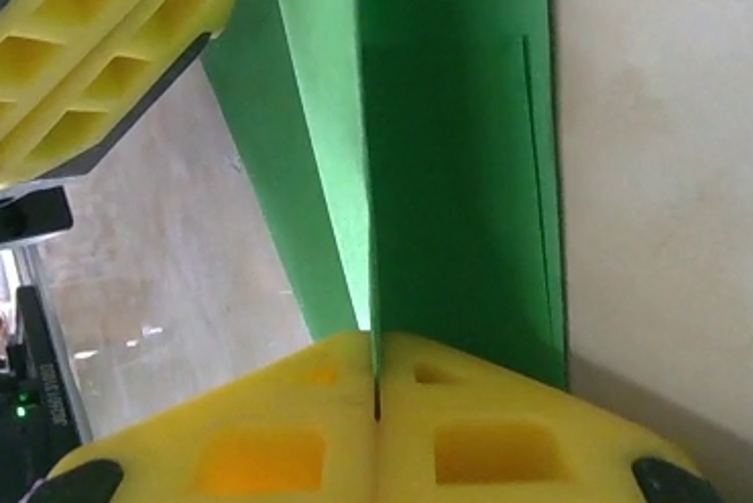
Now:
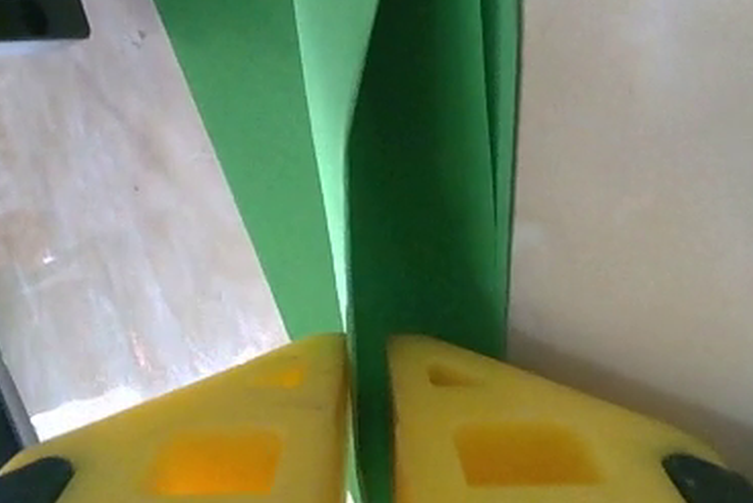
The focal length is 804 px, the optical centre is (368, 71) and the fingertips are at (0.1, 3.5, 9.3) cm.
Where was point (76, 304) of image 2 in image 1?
[161, 387]
